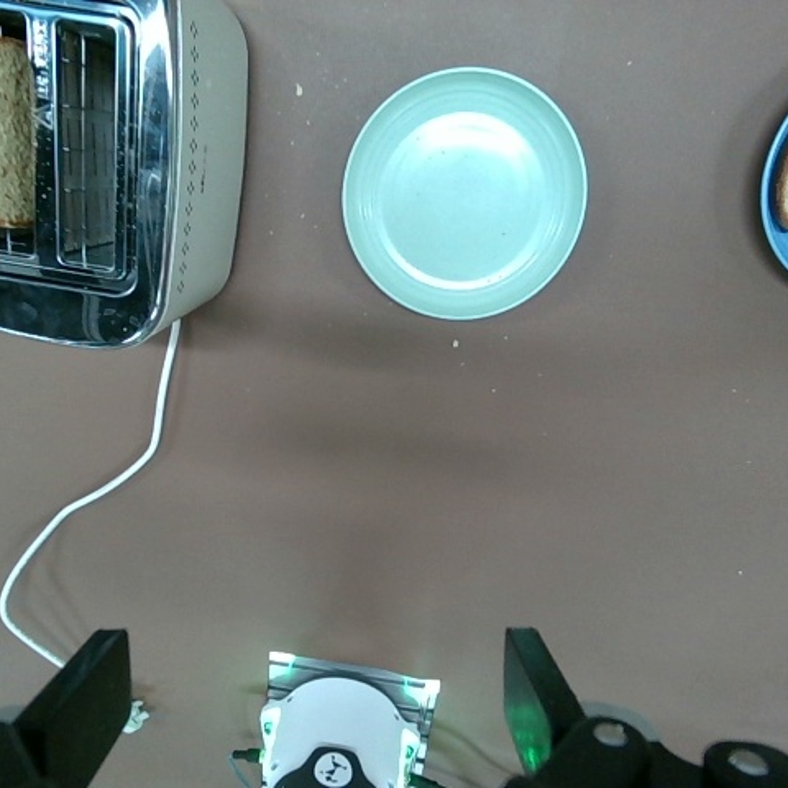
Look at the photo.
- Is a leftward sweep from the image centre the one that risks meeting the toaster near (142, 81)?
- Yes
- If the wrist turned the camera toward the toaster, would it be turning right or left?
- Left
